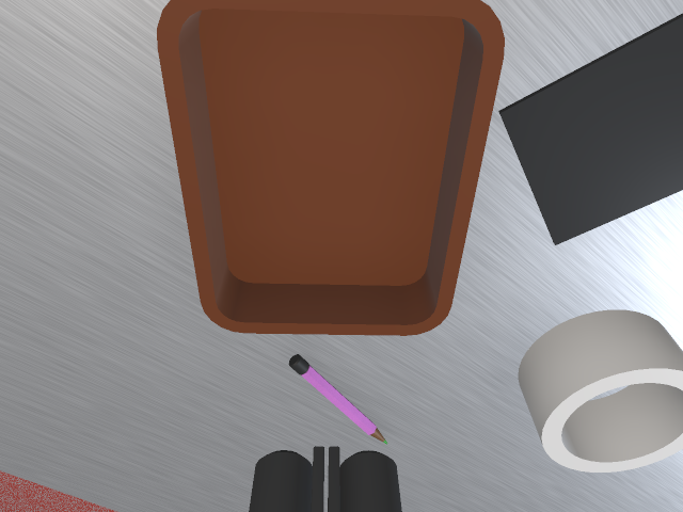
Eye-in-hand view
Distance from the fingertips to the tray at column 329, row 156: 16 cm.
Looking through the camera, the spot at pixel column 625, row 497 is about 44 cm away.
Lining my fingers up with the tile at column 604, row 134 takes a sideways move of 13 cm to the right.
